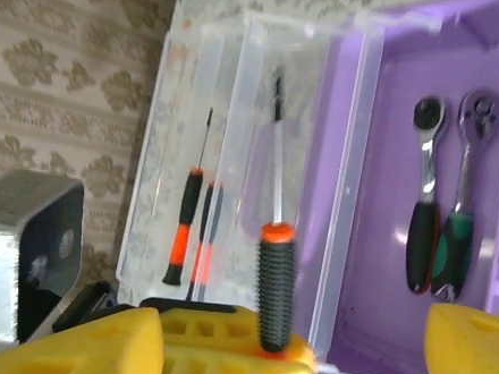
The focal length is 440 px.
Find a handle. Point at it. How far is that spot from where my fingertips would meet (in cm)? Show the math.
Where the fingertips would meet: pixel (294, 329), depth ≈ 9.3 cm
Handle: pixel (453, 256), depth ≈ 30.3 cm
Ahead = object depth − fingertip depth = 30.3 − 9.3 = 21.0 cm
Right of the fingertips ≈ 11.1 cm
Down from the fingertips ≈ 3.1 cm
Distance = √(ahead² + right² + down²) = √(21.0² + 11.1² + 3.1²) = 24.0 cm
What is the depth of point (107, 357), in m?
0.070
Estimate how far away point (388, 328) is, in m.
0.343
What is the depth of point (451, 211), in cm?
31.2
